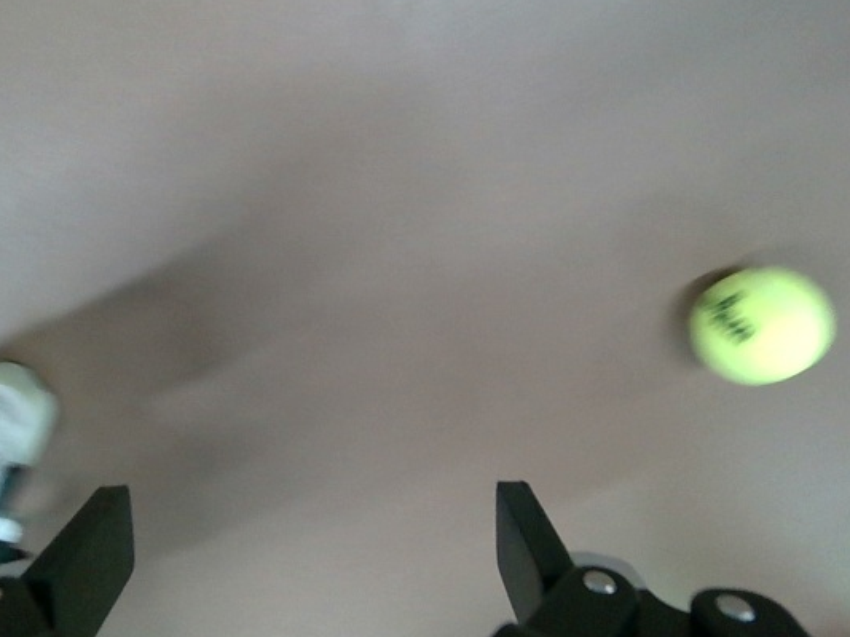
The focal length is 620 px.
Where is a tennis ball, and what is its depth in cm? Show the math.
Pixel: (761, 323)
Edges: (735, 273), (787, 377)
Size in the image = √((787 - 735)² + (377 - 273)²) = 116 px
Actual size ≈ 6.6 cm
Depth = focal length · actual size / size in the image = 620 · 6.6 / 116 = 35.3 cm
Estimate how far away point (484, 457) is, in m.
0.45
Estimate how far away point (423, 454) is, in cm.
44.7
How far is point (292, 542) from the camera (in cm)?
47.5
